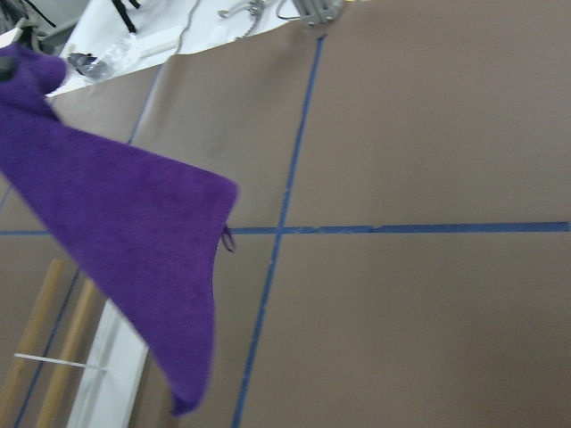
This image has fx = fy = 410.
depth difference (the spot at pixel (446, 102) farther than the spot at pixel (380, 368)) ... 3.8 inches.
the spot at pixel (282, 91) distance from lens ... 26.4 inches.
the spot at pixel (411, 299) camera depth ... 17.0 inches.
